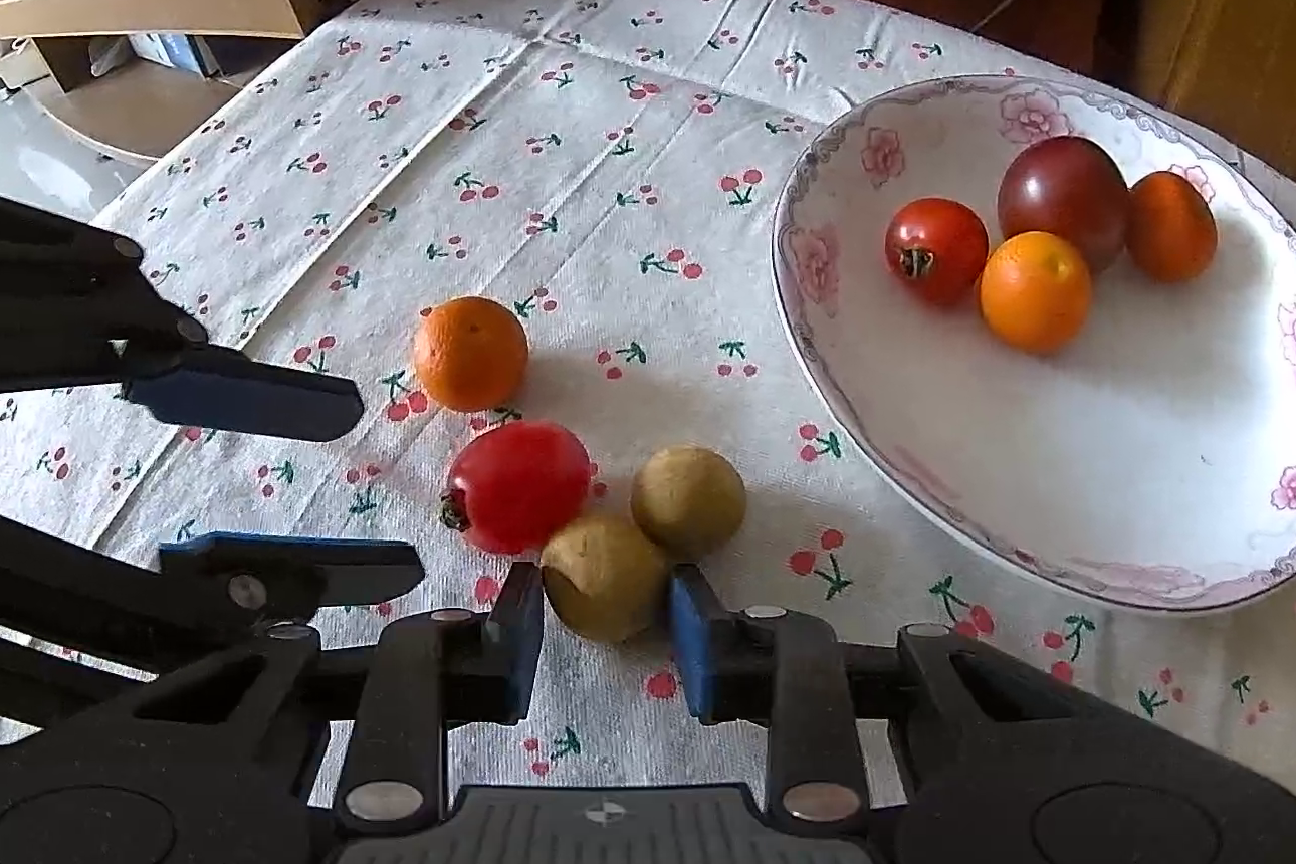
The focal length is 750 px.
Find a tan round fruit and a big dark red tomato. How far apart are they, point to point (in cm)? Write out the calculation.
Tan round fruit: at (685, 489), depth ≈ 16.2 cm
Big dark red tomato: at (517, 484), depth ≈ 16.3 cm
Difference across the image ≈ 3.7 cm
Depth difference = 16.3 - 16.2 = 0.1 cm
Distance = sqrt(difference across the image^2 + depth difference^2) = sqrt(3.7^2 + 0.1^2) = 3.7 cm
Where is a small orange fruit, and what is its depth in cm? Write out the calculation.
Pixel: (467, 358)
Edge pixels: (470, 296), (470, 412)
Size in the image = 412 - 296 = 116 px
Actual size ≈ 3.0 cm
Distance from the camera = focal length * actual size / size in the image = 750 * 3.0 / 116 = 19.4 cm
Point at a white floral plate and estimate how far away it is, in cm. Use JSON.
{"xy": [1176, 462], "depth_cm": 15.5}
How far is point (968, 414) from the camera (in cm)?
17.5
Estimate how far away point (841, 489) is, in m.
0.175
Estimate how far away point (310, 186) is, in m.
0.263
